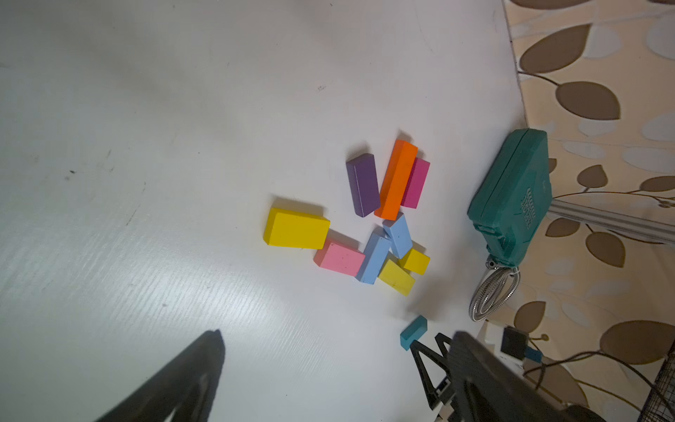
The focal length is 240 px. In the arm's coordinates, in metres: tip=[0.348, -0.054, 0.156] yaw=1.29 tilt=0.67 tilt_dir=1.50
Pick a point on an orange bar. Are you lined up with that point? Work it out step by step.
Orange bar: at (404, 153)
Going straight down, the gripper lands at: (236, 227)
Error right in the image ~ 0.189 m
Error up in the image ~ 0.046 m
Image right, in the arm's axes = (cos(yaw), sin(yaw)) = (cos(1.29), sin(1.29)) = (0.277, 0.961)
Image up, in the arm's axes = (-sin(yaw), cos(yaw)) = (-0.961, 0.277)
Move = error right * image right + error up * image up = 0.189 * (0.277, 0.961) + 0.046 * (-0.961, 0.277) = (0.008, 0.194) m
Goal = tip + move = (0.348, -0.054) + (0.008, 0.194) = (0.356, 0.140) m
Length of the move = sqrt(0.008**2 + 0.194**2) = 0.194 m
Lined up (within 0.02 m)? 0.194 >= 0.02, so no
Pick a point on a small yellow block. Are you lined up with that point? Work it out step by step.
Small yellow block: at (294, 229)
Going straight down, the gripper lands at: (236, 227)
Error right in the image ~ 0.045 m
Error up in the image ~ -0.009 m
Image right, in the arm's axes = (cos(yaw), sin(yaw)) = (cos(1.29), sin(1.29)) = (0.277, 0.961)
Image up, in the arm's axes = (-sin(yaw), cos(yaw)) = (-0.961, 0.277)
Move = error right * image right + error up * image up = 0.045 * (0.277, 0.961) + (-0.009) * (-0.961, 0.277) = (0.021, 0.041) m
Goal = tip + move = (0.348, -0.054) + (0.021, 0.041) = (0.369, -0.013) m
Length of the move = sqrt(0.021**2 + 0.041**2) = 0.046 m
Lined up (within 0.02 m)? 0.046 >= 0.02, so no
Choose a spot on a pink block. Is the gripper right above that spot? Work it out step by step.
Pink block: at (338, 258)
Going straight down, the gripper lands at: (236, 227)
Error right in the image ~ 0.096 m
Error up in the image ~ -0.056 m
Image right, in the arm's axes = (cos(yaw), sin(yaw)) = (cos(1.29), sin(1.29)) = (0.277, 0.961)
Image up, in the arm's axes = (-sin(yaw), cos(yaw)) = (-0.961, 0.277)
Move = error right * image right + error up * image up = 0.096 * (0.277, 0.961) + (-0.056) * (-0.961, 0.277) = (0.080, 0.077) m
Goal = tip + move = (0.348, -0.054) + (0.080, 0.077) = (0.428, 0.023) m
Length of the move = sqrt(0.080**2 + 0.077**2) = 0.111 m
Lined up (within 0.02 m)? 0.111 >= 0.02, so no
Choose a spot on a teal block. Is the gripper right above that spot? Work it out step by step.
Teal block: at (416, 330)
Going straight down, the gripper lands at: (236, 227)
Error right in the image ~ 0.268 m
Error up in the image ~ -0.253 m
Image right, in the arm's axes = (cos(yaw), sin(yaw)) = (cos(1.29), sin(1.29)) = (0.277, 0.961)
Image up, in the arm's axes = (-sin(yaw), cos(yaw)) = (-0.961, 0.277)
Move = error right * image right + error up * image up = 0.268 * (0.277, 0.961) + (-0.253) * (-0.961, 0.277) = (0.317, 0.187) m
Goal = tip + move = (0.348, -0.054) + (0.317, 0.187) = (0.665, 0.133) m
Length of the move = sqrt(0.317**2 + 0.187**2) = 0.368 m
Lined up (within 0.02 m)? 0.368 >= 0.02, so no
